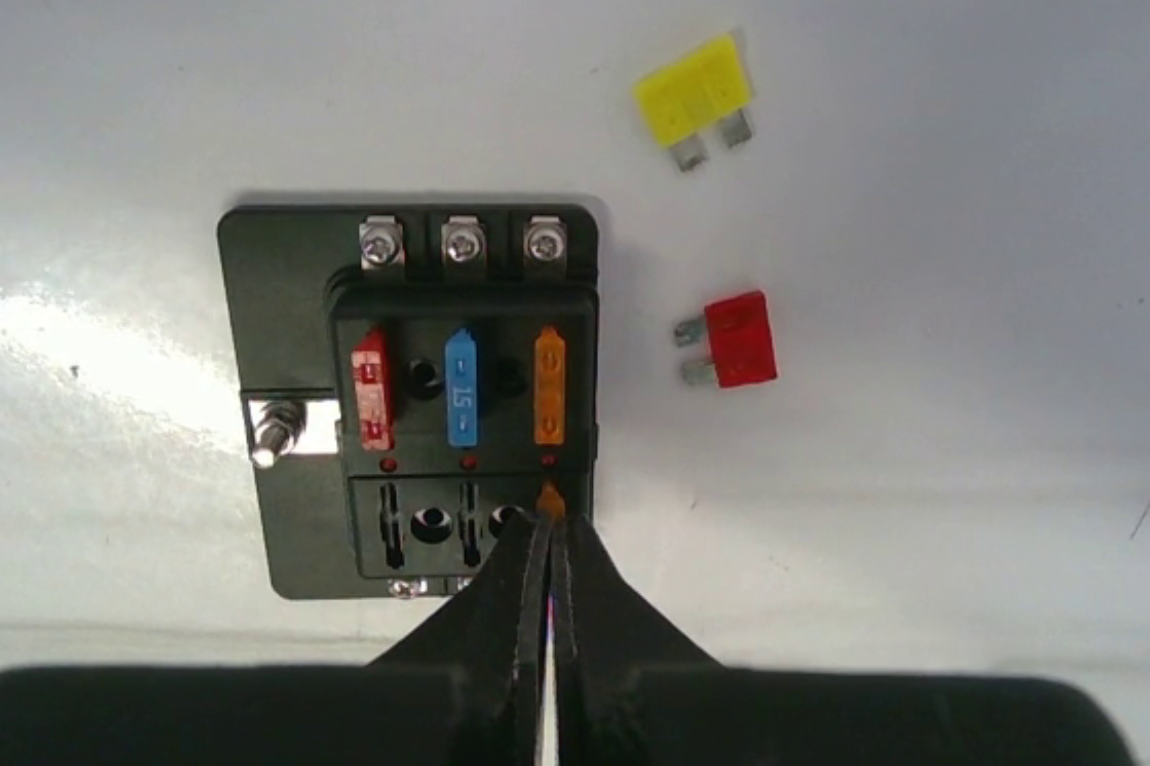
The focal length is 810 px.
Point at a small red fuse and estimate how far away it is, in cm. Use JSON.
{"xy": [734, 323], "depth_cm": 16.3}
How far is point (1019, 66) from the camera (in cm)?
14.7
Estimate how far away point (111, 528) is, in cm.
17.5
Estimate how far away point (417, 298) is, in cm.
14.1
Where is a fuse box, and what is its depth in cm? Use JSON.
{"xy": [419, 339], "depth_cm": 14.2}
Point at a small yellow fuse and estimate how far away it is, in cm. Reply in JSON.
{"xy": [703, 89], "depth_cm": 14.5}
